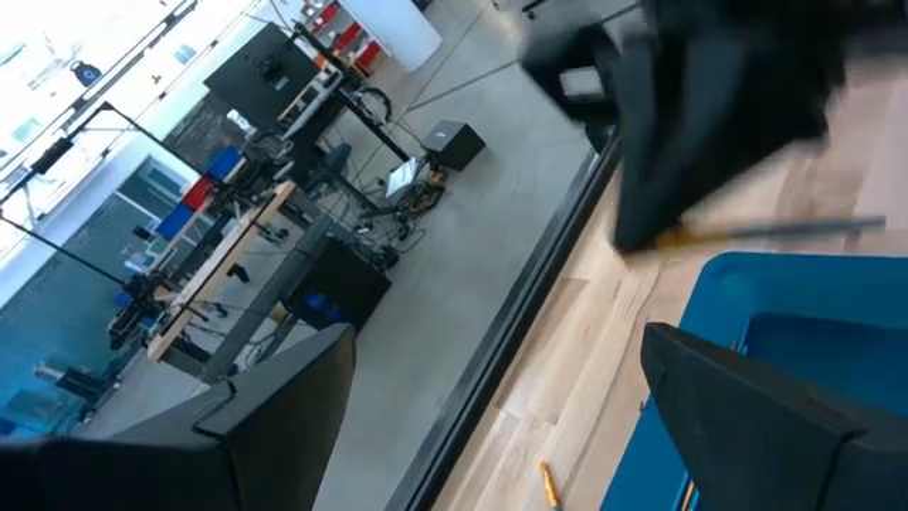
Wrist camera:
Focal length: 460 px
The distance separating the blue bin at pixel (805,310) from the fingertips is 337 mm.
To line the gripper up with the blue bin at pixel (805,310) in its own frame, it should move 246 mm to the right and 95 mm down.
